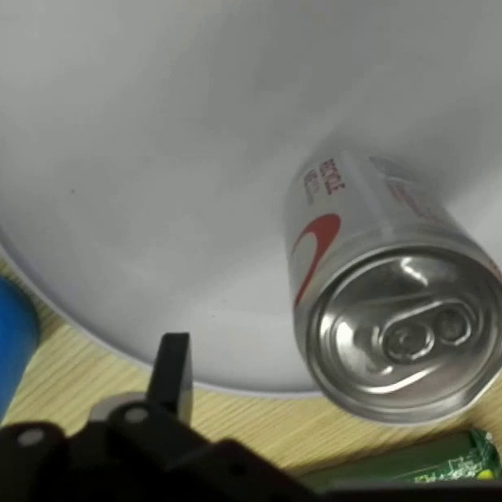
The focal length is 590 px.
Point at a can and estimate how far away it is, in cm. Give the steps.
Location: (402, 302)
Edges: (306, 362), (456, 222)
Size in pixels = sqrt((456 - 306)^2 + (362 - 222)^2) = 205 px
True size ≈ 5.2 cm
Distance = focal length * true size / size in pixels = 590 * 5.2 / 205 = 15.0 cm
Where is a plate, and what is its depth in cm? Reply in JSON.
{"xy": [138, 112], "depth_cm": 23.5}
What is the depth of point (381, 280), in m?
0.14
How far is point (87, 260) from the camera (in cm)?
25.8
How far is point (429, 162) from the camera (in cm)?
23.8
